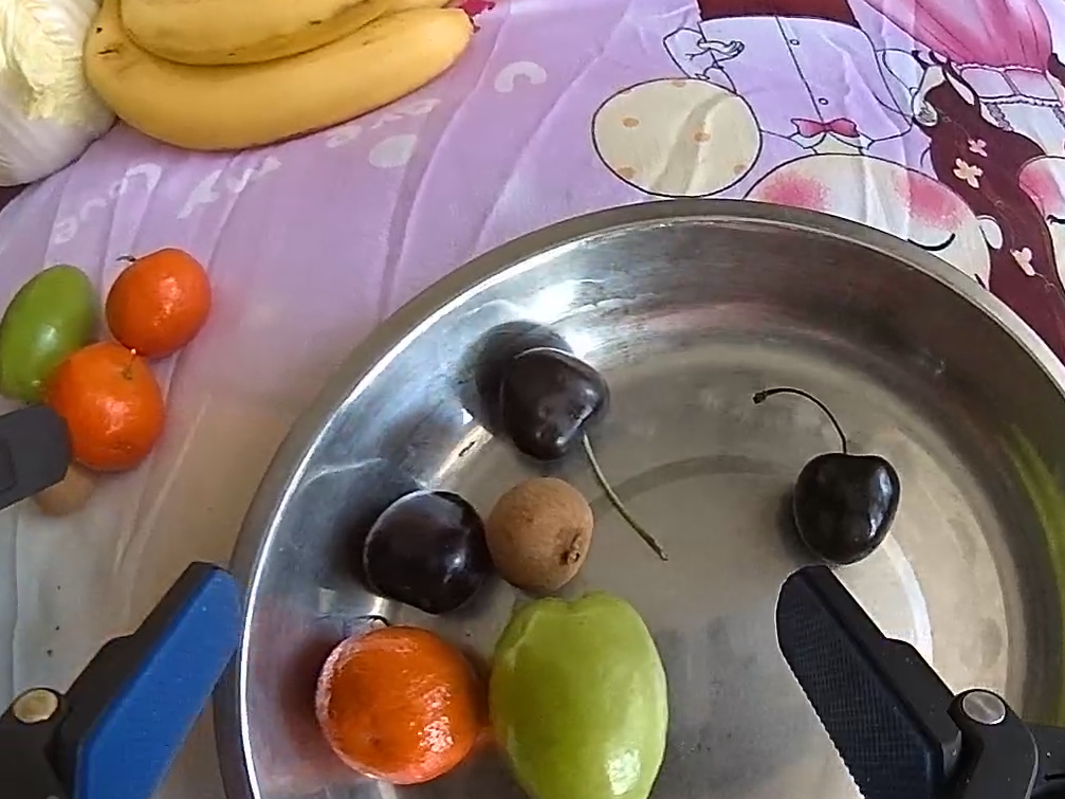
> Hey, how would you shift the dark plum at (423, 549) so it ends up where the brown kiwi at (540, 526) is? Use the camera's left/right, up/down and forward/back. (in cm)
Right 2.6 cm, up 0.6 cm, back 0.1 cm.
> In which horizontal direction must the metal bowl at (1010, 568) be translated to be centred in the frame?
Left.
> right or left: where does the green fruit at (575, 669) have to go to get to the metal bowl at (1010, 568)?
Right.
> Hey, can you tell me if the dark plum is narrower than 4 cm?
Yep.
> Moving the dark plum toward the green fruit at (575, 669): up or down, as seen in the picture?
Down.
